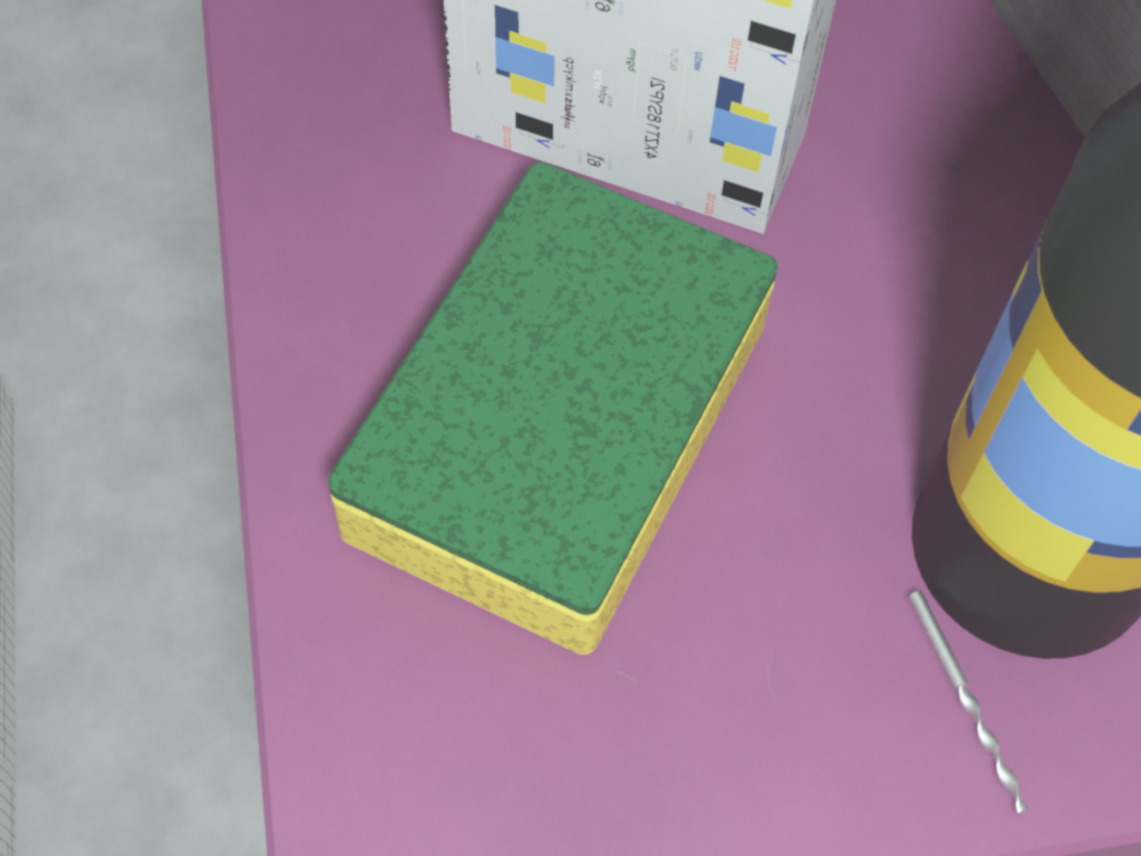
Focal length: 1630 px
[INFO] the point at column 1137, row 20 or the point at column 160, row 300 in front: The point at column 1137, row 20.
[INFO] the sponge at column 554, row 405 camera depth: 15.1 inches.
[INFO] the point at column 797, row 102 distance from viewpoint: 16.2 inches.
